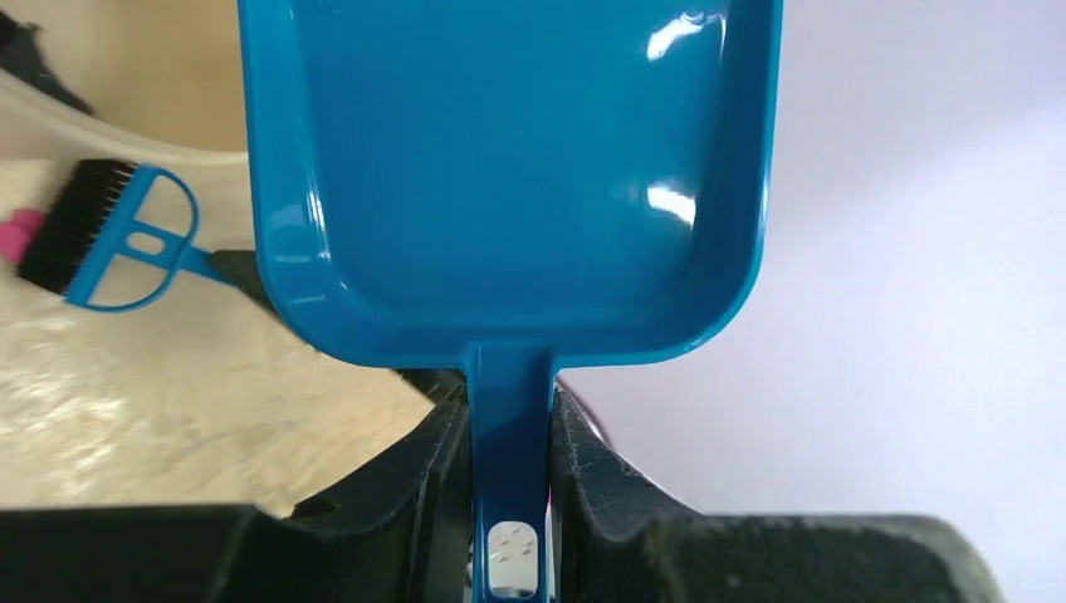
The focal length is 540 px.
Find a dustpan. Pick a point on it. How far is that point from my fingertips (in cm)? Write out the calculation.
Where the fingertips would meet: at (512, 395), depth: about 14.8 cm
Dustpan: at (503, 165), depth: about 13.7 cm
Ahead = object depth - fingertip depth = 13.7 - 14.8 = -1.1 cm
Right of the fingertips: about -0.2 cm
Down from the fingertips: about -6.0 cm
Straight-line distance = sqrt(ahead^2 + right^2 + down^2) = sqrt((-1.1)^2 + (-0.2)^2 + (-6.0)^2) = 6.1 cm
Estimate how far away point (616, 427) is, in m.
0.858
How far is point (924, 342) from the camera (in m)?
0.661
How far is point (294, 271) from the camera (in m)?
0.129
